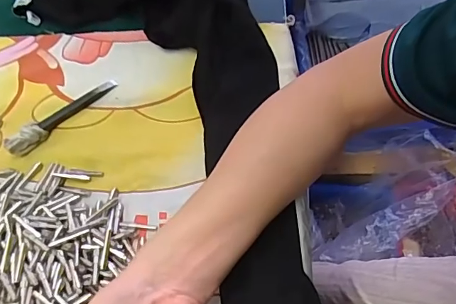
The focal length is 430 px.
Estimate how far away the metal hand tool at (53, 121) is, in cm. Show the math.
Edges: (11, 154), (109, 81)
Physical size across the view ≈ 11.2 cm
Size in the image = √((109 - 11)² + (154 - 81)²) = 122 px
Depth = focal length × physical size / size in the image = 430 × 11.2 / 122 = 39.5 cm
